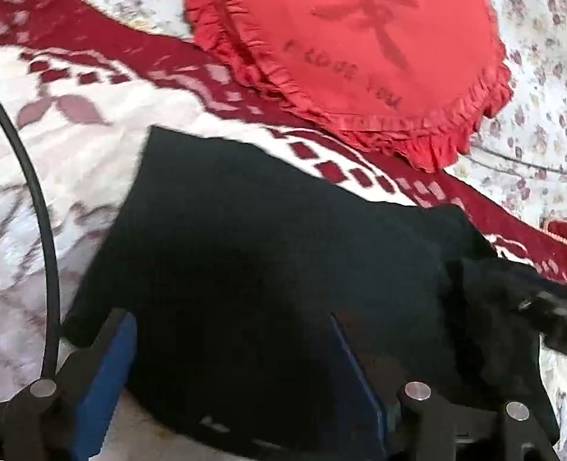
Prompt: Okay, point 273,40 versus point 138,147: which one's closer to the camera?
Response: Point 138,147.

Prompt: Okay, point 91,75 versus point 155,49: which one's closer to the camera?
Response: Point 91,75.

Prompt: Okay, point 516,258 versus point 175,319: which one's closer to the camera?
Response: Point 175,319.

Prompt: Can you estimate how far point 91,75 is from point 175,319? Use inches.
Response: 9.6 in.

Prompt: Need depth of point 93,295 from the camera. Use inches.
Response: 5.6 in.

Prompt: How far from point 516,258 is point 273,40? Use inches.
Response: 14.7 in.

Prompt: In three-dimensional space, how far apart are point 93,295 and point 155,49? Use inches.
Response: 11.5 in.

